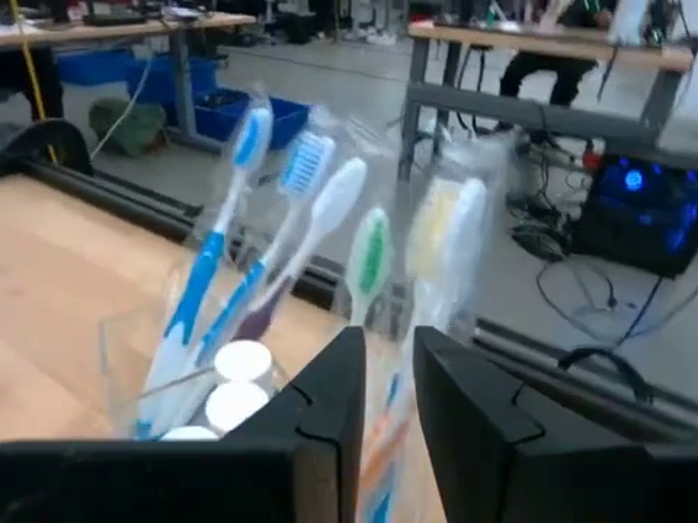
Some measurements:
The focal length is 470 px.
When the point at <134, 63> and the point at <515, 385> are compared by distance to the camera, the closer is the point at <515, 385>.
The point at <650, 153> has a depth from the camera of 2.01 m.
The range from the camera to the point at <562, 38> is 2.07 m.
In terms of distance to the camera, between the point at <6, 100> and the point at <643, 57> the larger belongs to the point at <6, 100>.
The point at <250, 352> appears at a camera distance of 0.19 m.
